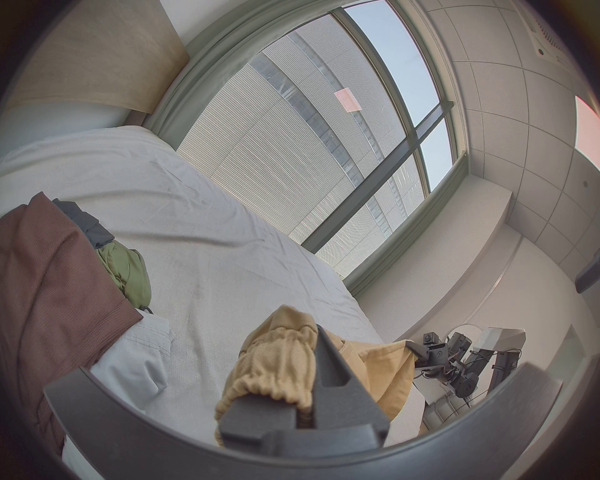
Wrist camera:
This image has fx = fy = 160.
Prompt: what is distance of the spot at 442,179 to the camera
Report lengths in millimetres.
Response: Somewhere near 1613mm.

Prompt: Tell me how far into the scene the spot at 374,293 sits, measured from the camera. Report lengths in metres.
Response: The spot at 374,293 sits about 1.952m away.

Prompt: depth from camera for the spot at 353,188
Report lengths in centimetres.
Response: Maybe 146.2cm.

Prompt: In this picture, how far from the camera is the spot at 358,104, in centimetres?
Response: It's 103.3cm away.

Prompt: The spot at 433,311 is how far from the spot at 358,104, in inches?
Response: My estimate is 93.7in.

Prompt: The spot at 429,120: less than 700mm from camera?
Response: No

